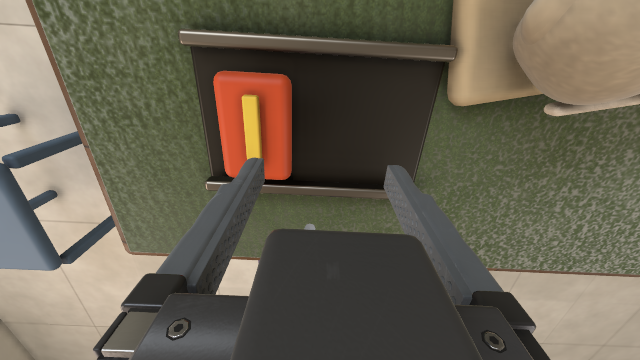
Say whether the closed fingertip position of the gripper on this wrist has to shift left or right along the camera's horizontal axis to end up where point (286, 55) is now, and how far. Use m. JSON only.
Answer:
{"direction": "left", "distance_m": 0.032}

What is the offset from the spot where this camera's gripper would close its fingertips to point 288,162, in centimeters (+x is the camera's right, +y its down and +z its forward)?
(-3.1, -1.1, 5.2)

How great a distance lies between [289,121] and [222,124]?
0.05 metres

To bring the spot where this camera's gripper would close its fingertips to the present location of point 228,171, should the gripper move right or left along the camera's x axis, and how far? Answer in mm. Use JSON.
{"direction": "left", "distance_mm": 84}

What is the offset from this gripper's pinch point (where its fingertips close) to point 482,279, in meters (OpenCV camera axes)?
(0.050, 0.037, -0.086)

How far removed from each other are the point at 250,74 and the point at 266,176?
0.08 m

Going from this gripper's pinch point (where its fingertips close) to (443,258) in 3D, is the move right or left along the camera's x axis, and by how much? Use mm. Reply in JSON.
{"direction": "right", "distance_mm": 41}

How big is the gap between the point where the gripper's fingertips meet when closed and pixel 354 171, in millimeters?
100

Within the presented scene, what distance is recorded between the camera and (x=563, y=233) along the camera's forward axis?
0.989 feet

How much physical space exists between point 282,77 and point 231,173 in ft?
0.31

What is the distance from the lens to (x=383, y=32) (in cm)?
20.6

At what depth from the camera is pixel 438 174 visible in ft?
0.87

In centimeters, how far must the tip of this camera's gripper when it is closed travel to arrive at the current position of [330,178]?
9.8

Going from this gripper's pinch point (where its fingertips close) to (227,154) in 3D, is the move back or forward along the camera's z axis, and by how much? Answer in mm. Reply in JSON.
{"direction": "forward", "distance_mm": 46}

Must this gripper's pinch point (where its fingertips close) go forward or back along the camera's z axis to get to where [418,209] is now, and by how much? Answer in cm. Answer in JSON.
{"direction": "back", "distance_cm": 5.0}

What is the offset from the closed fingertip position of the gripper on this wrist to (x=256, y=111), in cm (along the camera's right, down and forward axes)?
(-5.2, -4.7, 2.3)

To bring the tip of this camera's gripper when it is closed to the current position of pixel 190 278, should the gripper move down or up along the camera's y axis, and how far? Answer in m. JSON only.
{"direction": "down", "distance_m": 0.035}

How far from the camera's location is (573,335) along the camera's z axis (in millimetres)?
1561

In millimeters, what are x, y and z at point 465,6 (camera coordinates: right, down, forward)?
(107, -128, 185)

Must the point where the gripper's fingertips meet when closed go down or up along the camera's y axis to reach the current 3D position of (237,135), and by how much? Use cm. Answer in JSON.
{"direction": "up", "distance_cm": 3.2}
